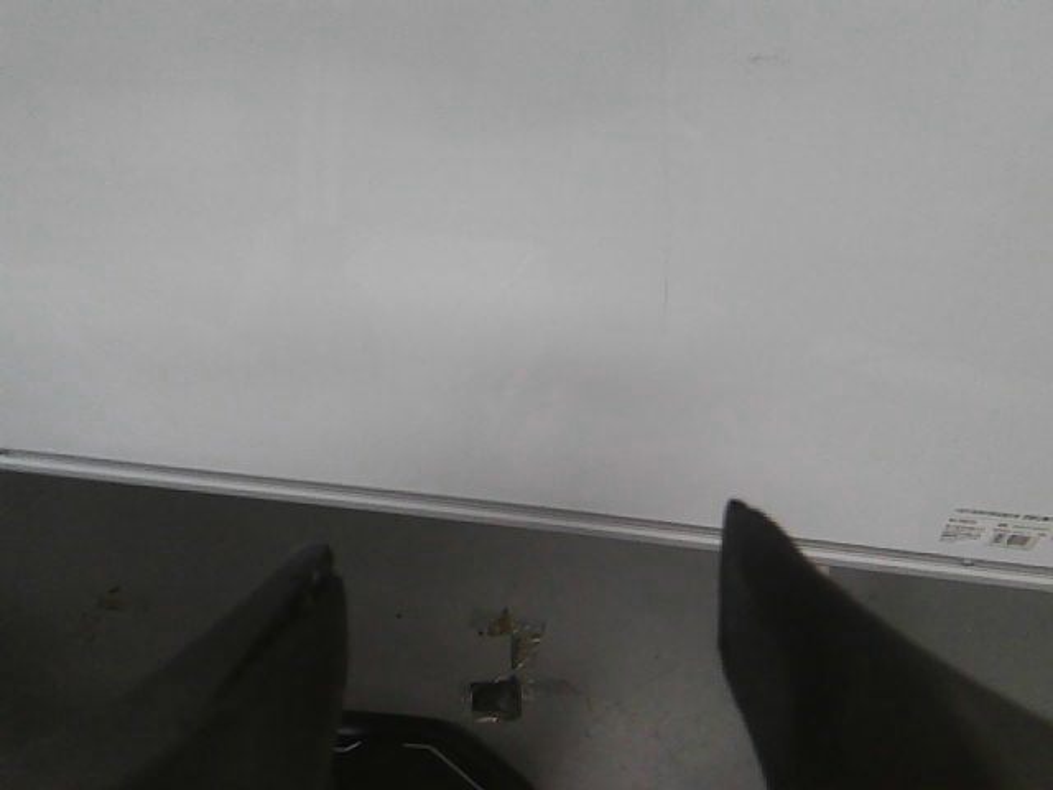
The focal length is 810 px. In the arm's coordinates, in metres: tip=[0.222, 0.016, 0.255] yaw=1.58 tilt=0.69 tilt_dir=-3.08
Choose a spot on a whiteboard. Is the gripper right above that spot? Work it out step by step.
Whiteboard: at (645, 259)
Going straight down, the gripper lands at: (577, 648)
Offset right in the image ≈ 0.037 m
Offset up in the image ≈ 0.139 m
Image right, in the arm's axes = (cos(yaw), sin(yaw)) = (cos(1.58), sin(1.58)) = (-0.009, 1.000)
Image up, in the arm's axes = (-sin(yaw), cos(yaw)) = (-1.000, -0.009)
Move = offset right × image right + offset up × image up = 0.037 × (-0.009, 1.000) + 0.139 × (-1.000, -0.009) = (-0.139, 0.036) m
New position = tip + move = (0.222, 0.016) + (-0.139, 0.036) = (0.083, 0.052) m
Length of the move = √((-0.139)² + 0.036²) = 0.144 m
Lined up (within 0.02 m)? 0.144 ≥ 0.02, so no
